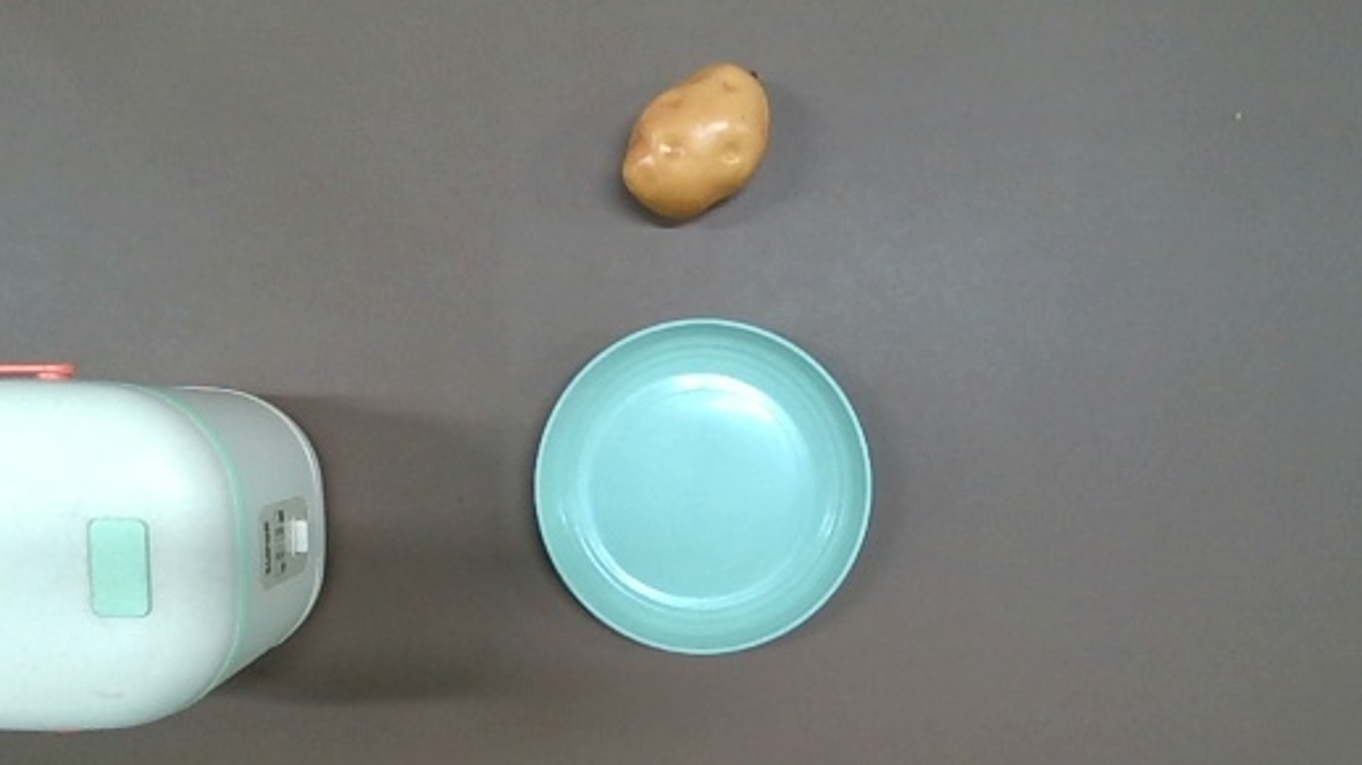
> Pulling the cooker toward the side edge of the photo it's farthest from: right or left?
right
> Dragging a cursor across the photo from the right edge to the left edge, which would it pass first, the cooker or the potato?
the potato
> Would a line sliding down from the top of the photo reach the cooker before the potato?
no
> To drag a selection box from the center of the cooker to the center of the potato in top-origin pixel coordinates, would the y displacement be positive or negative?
negative
